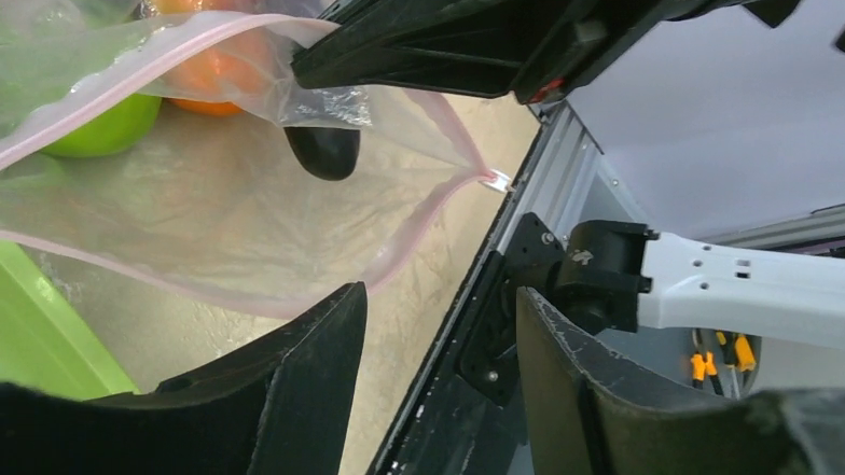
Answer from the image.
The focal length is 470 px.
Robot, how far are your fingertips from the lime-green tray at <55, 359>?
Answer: roughly 19.2 centimetres
